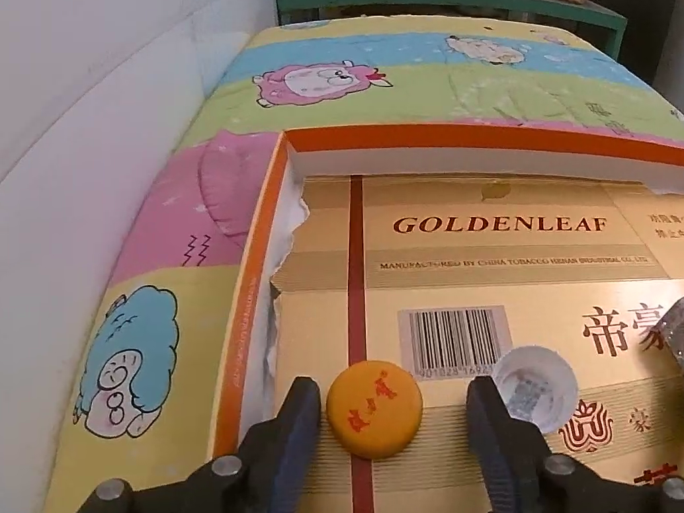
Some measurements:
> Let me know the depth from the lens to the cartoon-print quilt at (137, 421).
124 mm.
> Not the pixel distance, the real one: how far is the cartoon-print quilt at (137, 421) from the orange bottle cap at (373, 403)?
92 mm.
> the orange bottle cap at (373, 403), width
29 mm.
